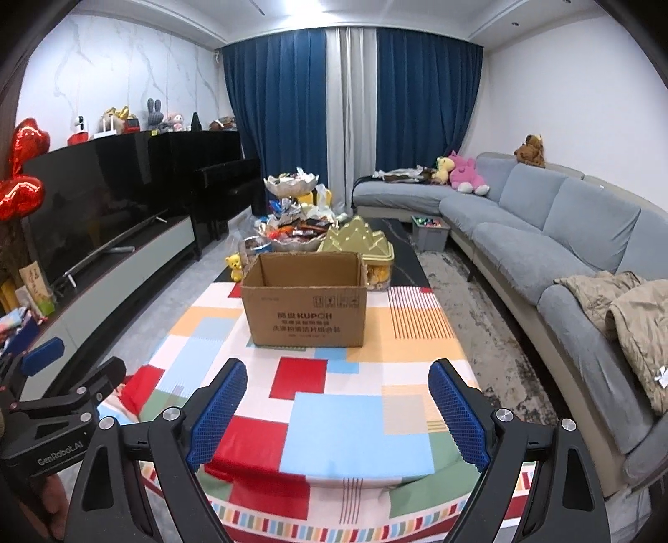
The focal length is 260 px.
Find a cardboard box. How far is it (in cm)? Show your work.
Location: (300, 298)
Endpoints: (242, 299), (366, 299)
Size in pixels = 366 − 242 = 124 px
Actual size ≈ 23.1 cm
Distance = focal length × actual size / size in pixels = 260 × 23.1 / 124 = 48.4 cm
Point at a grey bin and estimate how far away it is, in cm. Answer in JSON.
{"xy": [430, 238], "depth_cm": 188.9}
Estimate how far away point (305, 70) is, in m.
2.089
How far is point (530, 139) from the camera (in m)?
1.482
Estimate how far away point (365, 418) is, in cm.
38.1
